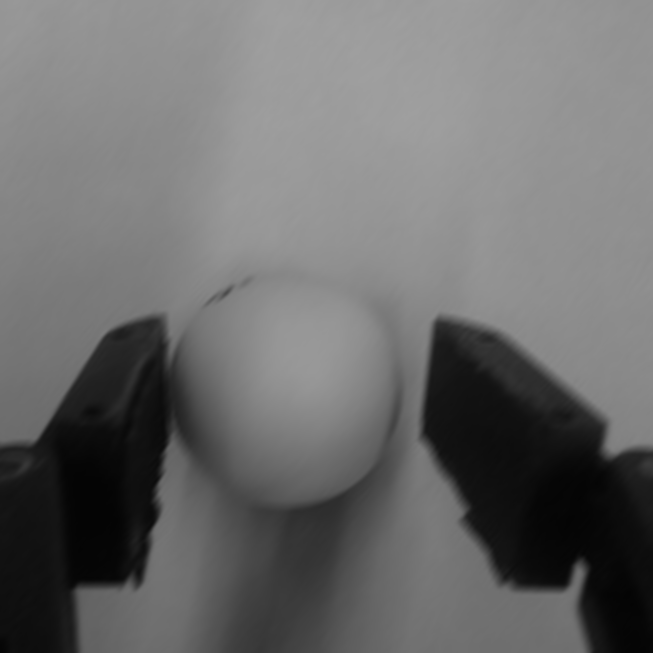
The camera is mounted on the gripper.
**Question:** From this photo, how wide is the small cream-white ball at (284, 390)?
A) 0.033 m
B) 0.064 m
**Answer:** A

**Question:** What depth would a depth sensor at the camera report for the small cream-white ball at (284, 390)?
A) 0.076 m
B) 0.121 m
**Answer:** A

